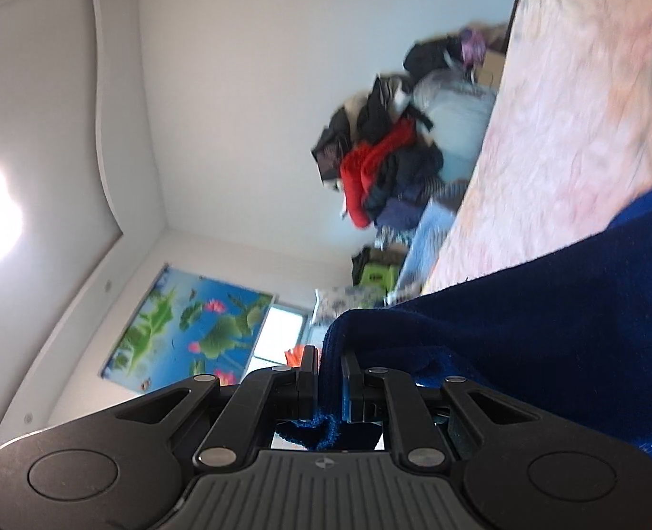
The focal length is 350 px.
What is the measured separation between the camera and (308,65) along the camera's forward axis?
83.25 inches

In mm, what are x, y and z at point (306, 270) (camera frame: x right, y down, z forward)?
(-179, 55, 3337)

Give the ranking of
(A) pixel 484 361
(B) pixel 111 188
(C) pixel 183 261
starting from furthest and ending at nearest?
(C) pixel 183 261, (B) pixel 111 188, (A) pixel 484 361

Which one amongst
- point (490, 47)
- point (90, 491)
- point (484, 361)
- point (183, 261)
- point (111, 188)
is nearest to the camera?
point (90, 491)

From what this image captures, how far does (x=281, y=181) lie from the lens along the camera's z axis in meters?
2.824

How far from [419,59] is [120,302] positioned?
3.068 metres

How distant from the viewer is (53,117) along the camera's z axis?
1.679 m

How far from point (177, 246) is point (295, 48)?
2.237 metres

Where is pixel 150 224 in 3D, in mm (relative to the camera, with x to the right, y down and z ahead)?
(-1743, -406, 3228)

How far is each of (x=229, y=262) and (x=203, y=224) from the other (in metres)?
0.498

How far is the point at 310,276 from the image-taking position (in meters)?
3.307

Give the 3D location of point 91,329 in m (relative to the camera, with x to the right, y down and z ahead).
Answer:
(-2.029, 0.550, 2.554)

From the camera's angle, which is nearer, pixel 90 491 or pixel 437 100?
pixel 90 491

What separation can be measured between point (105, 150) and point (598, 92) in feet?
9.593

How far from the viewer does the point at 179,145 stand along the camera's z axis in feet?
9.140

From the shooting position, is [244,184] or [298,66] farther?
[244,184]

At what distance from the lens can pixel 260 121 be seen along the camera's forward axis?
8.177 feet

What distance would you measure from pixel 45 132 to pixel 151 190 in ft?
4.718

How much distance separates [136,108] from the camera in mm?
2449

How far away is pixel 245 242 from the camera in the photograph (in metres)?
3.431

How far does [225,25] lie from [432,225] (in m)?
2.103

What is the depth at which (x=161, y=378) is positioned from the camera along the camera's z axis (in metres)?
2.446
